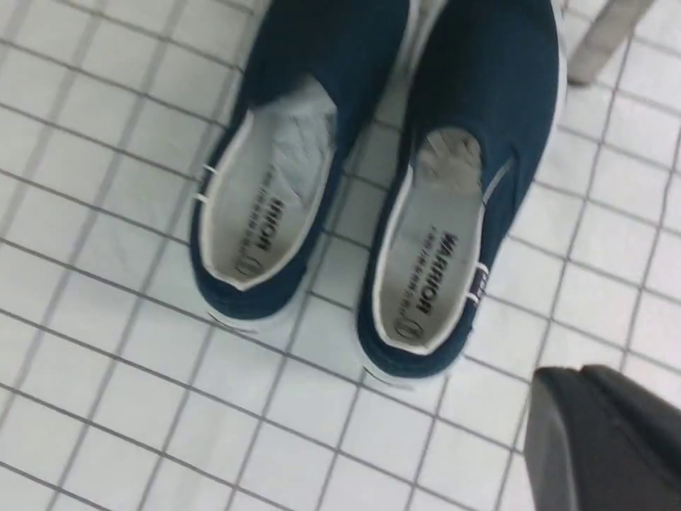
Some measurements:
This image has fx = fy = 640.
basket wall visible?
nope

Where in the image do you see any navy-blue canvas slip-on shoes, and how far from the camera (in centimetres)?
x=484, y=70, 35.7 centimeters

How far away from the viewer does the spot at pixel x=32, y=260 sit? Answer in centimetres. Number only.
40.0

